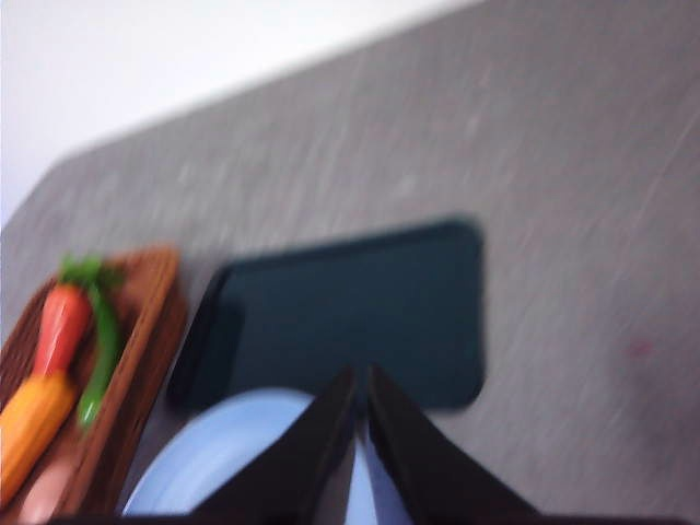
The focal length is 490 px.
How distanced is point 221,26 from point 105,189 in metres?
0.30

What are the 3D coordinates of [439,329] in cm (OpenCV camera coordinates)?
(5.5, 4.7, 34.0)

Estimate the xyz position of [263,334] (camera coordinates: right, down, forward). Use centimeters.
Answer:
(-7.9, 6.0, 40.8)

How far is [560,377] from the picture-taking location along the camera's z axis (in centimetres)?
29.1

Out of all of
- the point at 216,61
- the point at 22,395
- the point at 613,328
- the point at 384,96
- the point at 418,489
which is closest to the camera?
the point at 418,489

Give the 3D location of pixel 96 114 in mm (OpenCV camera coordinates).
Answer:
(-442, -248, 838)

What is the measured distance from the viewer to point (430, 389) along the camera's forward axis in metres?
0.32

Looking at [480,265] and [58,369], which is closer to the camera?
[480,265]

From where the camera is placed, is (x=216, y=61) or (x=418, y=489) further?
(x=216, y=61)

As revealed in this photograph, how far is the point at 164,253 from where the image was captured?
44.5 centimetres

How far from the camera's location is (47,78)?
2.603 ft

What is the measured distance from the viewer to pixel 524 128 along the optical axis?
1.421 feet

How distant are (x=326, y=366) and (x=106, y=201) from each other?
1.741 feet

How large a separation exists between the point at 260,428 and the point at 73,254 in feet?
1.54

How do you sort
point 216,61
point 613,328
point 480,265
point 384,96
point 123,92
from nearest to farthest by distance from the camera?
point 613,328 → point 480,265 → point 384,96 → point 216,61 → point 123,92

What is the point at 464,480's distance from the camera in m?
0.07

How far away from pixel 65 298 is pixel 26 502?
173 mm

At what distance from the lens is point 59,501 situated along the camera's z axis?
0.32m

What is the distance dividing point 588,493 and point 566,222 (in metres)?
0.18

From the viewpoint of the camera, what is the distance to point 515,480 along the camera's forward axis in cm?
26.8

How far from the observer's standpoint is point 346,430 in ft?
0.30

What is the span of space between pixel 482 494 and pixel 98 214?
29.81 inches

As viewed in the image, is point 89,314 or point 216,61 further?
point 216,61
